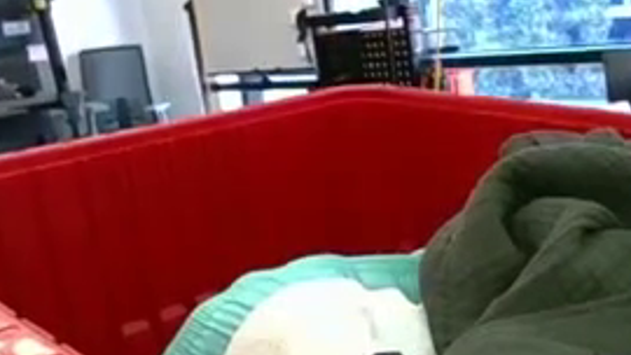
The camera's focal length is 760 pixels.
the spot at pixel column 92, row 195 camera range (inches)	21
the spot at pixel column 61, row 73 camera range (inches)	123
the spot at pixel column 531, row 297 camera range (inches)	10
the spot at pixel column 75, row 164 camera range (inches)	21
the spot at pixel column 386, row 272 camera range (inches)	14
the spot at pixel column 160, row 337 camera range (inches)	23
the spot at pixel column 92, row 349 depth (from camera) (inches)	21
